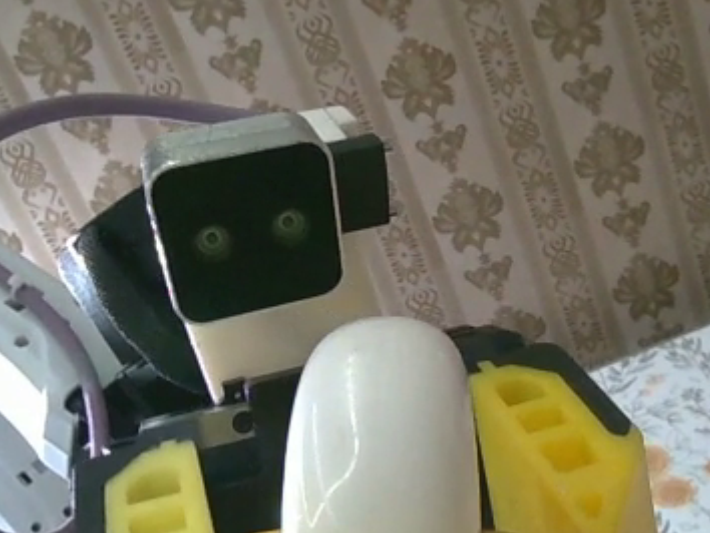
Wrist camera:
How far into the scene is the surface at (7, 447), counting from the camera?
(A) 18.4 cm
(B) 61.5 cm
(C) 41.1 cm
(D) 27.5 cm
(C)
Need to know if the surface at (139, 305) is further from the camera than the surface at (382, 39).
(A) No
(B) Yes
(A)
Report the depth value at the surface at (628, 239).
(A) 75.5 cm
(B) 160.8 cm
(A)
